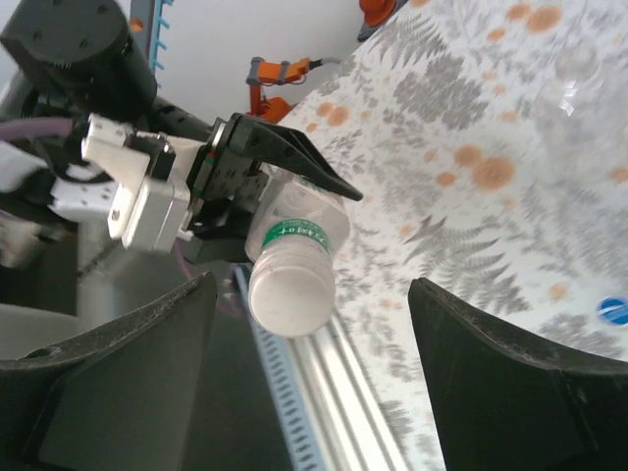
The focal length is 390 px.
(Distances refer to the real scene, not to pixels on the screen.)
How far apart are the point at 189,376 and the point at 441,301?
0.259ft

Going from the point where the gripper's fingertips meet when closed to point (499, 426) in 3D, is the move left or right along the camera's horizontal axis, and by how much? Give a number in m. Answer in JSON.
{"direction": "right", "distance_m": 0.038}

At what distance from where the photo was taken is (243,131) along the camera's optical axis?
0.235 metres

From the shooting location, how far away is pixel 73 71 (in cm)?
21.5

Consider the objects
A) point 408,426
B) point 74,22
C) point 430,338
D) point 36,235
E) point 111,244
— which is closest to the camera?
point 430,338

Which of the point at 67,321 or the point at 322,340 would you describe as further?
the point at 67,321

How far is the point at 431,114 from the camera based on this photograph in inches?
21.12

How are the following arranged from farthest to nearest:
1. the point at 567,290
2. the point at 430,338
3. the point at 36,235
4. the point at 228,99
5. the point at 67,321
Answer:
the point at 67,321 > the point at 36,235 > the point at 228,99 > the point at 567,290 > the point at 430,338

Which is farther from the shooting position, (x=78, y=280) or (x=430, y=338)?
(x=78, y=280)

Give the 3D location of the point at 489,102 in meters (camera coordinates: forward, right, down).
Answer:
(0.491, 0.222, -0.168)

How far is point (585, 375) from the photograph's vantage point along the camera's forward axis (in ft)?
0.171

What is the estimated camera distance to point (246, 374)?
1.817 feet

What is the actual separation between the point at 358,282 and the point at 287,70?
0.454m

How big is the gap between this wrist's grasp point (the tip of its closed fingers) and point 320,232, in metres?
0.069

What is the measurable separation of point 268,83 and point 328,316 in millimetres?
658

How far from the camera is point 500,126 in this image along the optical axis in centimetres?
47.0

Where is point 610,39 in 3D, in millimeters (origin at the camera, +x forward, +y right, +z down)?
(432, 333, -219)

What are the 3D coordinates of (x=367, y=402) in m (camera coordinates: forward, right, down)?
(0.439, 0.059, 0.193)

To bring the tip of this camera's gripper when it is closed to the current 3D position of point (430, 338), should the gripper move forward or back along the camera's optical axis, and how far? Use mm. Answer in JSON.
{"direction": "back", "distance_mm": 29}

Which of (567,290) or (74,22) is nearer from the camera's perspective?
(74,22)

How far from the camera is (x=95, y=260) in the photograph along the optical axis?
0.954 meters

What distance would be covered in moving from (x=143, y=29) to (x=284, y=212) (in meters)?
0.536

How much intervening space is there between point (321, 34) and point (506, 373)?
0.750m

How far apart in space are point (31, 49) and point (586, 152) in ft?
1.585

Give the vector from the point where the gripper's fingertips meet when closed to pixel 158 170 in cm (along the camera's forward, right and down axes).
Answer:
(4.7, -7.9, -5.2)

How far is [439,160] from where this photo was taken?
50.2 centimetres

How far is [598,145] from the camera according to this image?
1.310ft
